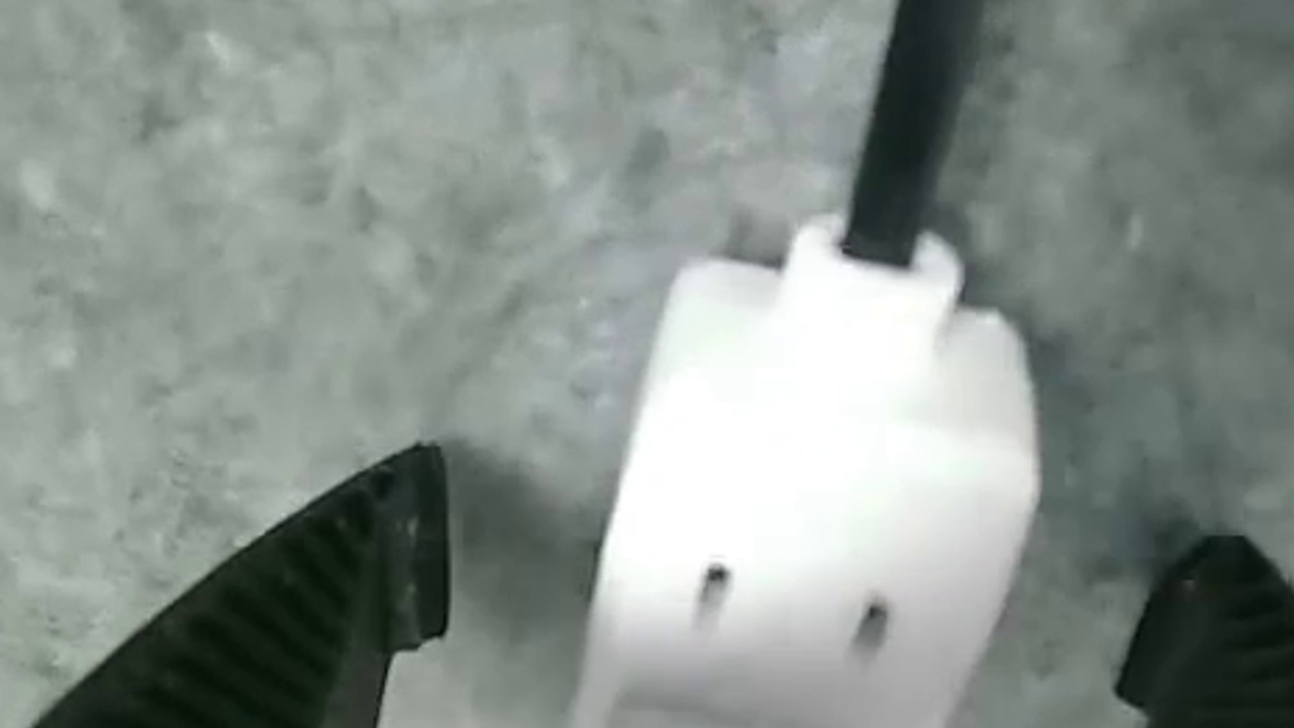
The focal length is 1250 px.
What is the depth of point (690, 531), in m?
0.098
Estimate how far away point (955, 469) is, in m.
0.091
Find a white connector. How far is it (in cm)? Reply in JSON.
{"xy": [829, 472], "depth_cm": 9.3}
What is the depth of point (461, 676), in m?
0.137
